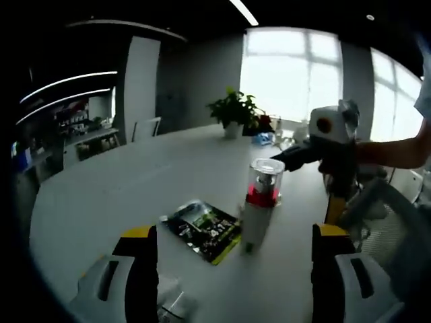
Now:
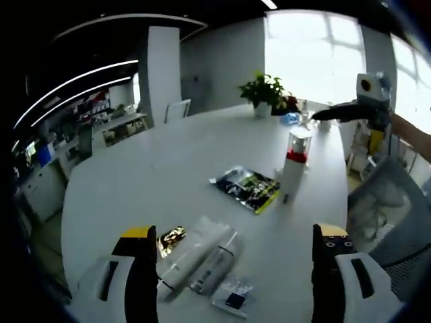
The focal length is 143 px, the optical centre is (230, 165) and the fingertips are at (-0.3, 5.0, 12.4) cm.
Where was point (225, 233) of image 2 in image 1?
[171, 290]
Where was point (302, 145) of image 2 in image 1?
[269, 182]
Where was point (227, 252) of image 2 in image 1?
[173, 316]
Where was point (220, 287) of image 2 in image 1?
out of view
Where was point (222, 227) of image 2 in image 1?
[170, 282]
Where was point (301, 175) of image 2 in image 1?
[270, 215]
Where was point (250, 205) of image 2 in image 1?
[206, 253]
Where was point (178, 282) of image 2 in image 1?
out of view
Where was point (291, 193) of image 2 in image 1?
[257, 241]
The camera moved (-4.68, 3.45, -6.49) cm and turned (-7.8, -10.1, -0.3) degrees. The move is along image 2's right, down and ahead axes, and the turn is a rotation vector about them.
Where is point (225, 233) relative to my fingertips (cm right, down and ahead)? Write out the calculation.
In image 1: (171, 290)
Lens distortion: too large to triangulate
Depth ≈ 22.5 cm
Right of the camera ≈ -0.8 cm
Down from the camera ≈ 11.5 cm
From the fingertips = (right, down, depth) - fingertips = (-0.8, 11.5, 22.5) - (-0.3, 5.0, 12.4) = (-0.5, 6.5, 10.1) cm
Between the fingers? no
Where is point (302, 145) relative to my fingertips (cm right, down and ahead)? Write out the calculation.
In image 1: (269, 182)
Lens distortion: too large to triangulate
Depth ≈ 21.0 cm
Right of the camera ≈ 11.7 cm
Down from the camera ≈ -3.4 cm
From the fingertips = (right, down, depth) - fingertips = (11.7, -3.4, 21.0) - (-0.3, 5.0, 12.4) = (12.0, -8.4, 8.6) cm
Between the fingers? no
